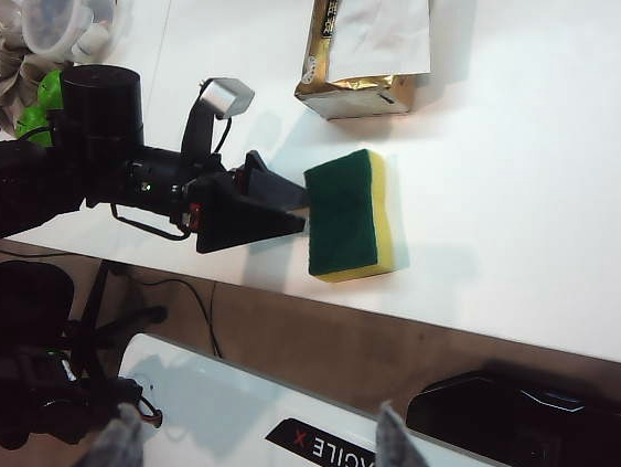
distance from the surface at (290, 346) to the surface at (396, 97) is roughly 45.5 inches
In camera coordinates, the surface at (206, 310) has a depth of 68.9 inches.
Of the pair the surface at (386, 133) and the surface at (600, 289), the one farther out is the surface at (386, 133).
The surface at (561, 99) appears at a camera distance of 14.1 inches.
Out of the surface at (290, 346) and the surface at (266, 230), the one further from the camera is the surface at (290, 346).
